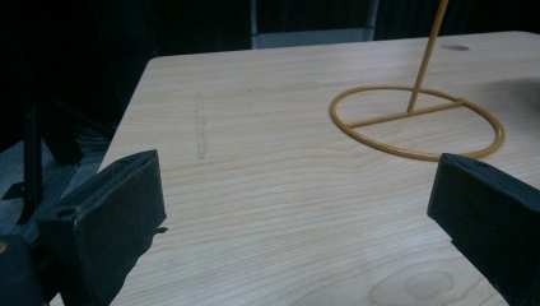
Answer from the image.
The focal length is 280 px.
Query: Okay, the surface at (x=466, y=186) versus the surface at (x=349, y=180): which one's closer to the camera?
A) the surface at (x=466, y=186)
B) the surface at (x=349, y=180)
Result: A
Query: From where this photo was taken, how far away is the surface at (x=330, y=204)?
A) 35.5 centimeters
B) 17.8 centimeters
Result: B
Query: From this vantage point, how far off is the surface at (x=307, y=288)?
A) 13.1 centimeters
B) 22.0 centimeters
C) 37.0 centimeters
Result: A
